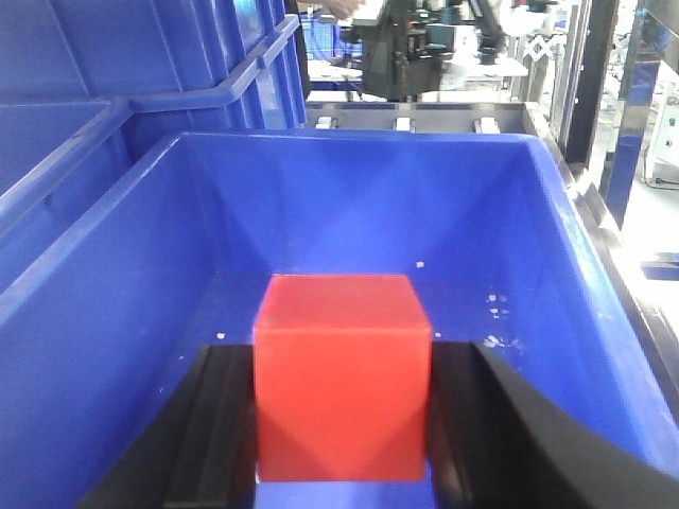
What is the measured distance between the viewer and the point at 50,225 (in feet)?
1.355

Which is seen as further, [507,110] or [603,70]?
[507,110]

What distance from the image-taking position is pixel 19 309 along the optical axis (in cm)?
30.4

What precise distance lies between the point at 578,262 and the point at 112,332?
0.327 metres

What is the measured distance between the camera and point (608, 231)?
63.5 centimetres

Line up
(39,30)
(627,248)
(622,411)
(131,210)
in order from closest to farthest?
(622,411)
(131,210)
(39,30)
(627,248)

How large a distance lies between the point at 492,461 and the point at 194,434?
0.047 metres

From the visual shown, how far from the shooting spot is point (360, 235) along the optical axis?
540 millimetres

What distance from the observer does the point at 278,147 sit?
50.1 centimetres

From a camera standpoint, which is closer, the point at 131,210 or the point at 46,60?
the point at 131,210

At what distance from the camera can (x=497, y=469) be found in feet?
0.263

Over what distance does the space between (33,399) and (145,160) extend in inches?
8.55

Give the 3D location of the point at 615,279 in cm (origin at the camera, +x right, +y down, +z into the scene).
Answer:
(28.2, 4.2, 54.2)

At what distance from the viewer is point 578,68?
788 millimetres

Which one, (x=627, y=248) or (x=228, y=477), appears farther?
(x=627, y=248)

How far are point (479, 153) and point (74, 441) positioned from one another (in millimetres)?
391

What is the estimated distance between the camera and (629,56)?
78.4 cm

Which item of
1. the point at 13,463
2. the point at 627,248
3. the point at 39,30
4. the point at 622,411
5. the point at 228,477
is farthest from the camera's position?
the point at 627,248

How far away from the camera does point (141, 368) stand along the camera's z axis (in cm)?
43.7

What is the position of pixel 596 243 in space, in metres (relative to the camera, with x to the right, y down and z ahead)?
(0.295, 0.006, 0.610)

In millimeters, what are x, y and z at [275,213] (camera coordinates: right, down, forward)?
(-66, -26, 541)

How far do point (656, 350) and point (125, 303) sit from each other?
0.447 meters

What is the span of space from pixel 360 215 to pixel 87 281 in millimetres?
259
